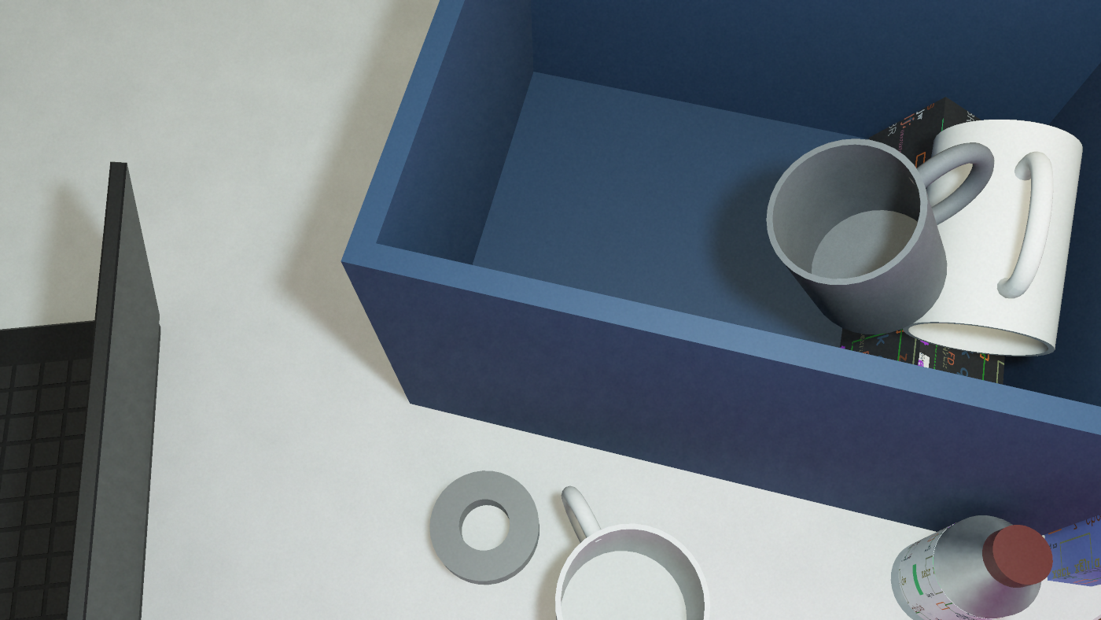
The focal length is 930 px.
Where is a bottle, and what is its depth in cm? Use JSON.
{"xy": [971, 571], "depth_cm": 49.5}
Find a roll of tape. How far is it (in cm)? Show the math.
Position in the image: (472, 498)
Edges: (484, 470), (484, 584)
Size in pixels = 584 - 470 = 114 px
Physical size ≈ 7.0 cm
Distance = focal length × physical size / size in pixels = 930 × 7.0 / 114 = 57.1 cm
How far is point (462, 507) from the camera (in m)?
0.591
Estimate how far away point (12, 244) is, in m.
0.690
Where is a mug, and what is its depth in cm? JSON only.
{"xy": [627, 572], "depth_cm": 58.9}
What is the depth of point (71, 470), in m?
0.609
